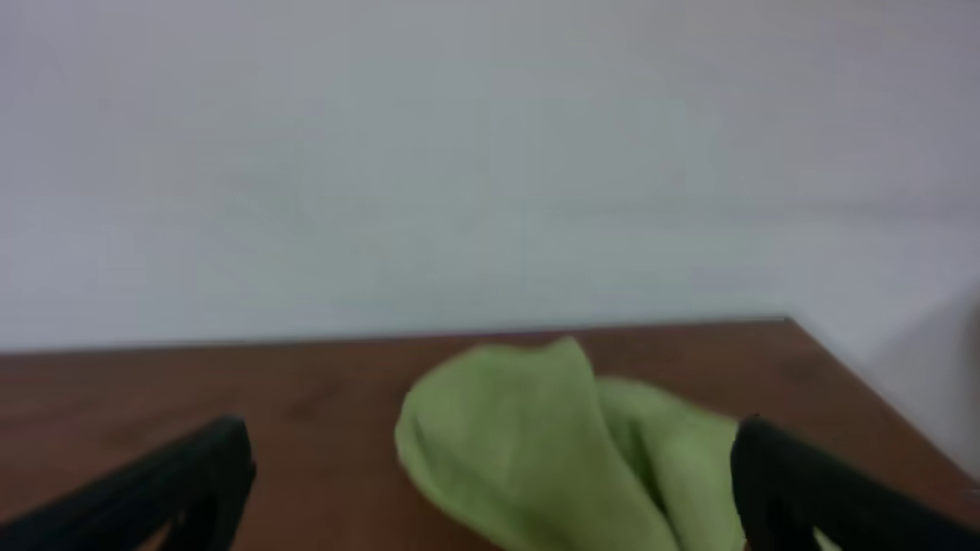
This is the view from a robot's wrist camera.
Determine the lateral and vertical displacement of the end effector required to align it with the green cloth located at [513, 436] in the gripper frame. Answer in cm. right by 1.8; down by 17.5
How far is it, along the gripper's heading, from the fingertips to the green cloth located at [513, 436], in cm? 19.5
